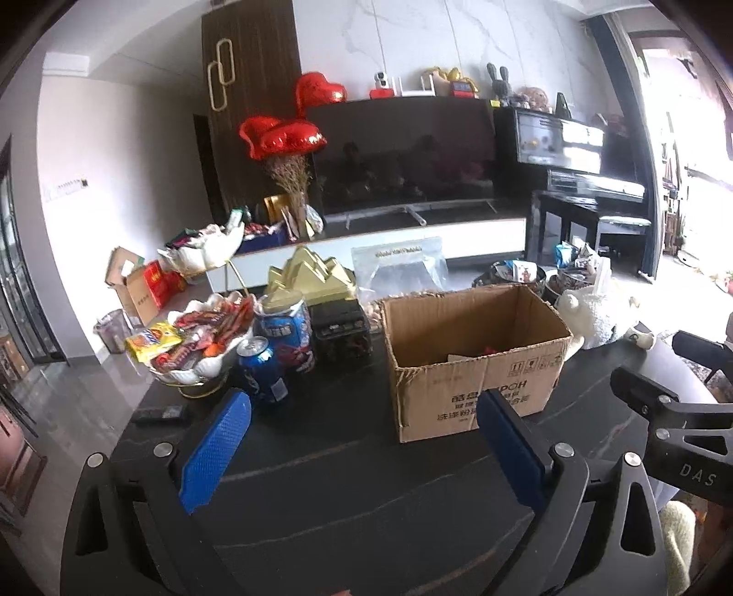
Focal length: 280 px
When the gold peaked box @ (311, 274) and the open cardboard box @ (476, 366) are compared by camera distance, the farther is the gold peaked box.
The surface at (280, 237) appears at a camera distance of 147cm.
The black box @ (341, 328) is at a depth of 52cm.
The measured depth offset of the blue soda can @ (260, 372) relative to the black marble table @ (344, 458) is 6cm.
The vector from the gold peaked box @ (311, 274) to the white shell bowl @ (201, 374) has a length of 29cm.
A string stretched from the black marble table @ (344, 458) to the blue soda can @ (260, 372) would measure 18cm.
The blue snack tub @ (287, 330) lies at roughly 47cm from the camera.
